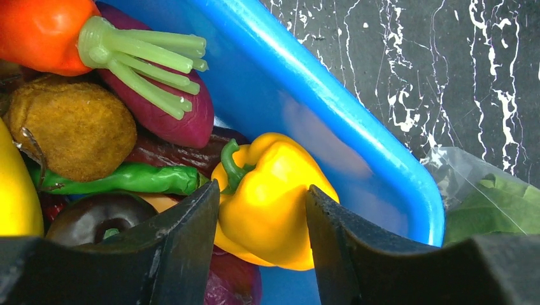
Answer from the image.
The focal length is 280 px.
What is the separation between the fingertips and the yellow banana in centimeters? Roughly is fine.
12 centimeters
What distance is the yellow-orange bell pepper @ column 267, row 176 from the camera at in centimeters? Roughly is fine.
14 centimeters
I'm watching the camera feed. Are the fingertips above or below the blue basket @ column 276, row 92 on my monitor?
below
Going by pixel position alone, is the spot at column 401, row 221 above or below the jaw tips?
below
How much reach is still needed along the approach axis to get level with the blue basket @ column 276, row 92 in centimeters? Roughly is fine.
2 centimeters
